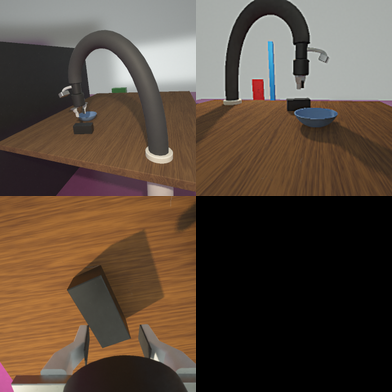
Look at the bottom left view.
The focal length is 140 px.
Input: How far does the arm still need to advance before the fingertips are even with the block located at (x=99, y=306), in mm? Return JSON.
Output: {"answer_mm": 44}
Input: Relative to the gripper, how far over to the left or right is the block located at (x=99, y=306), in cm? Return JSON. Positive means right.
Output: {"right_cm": -1.4}
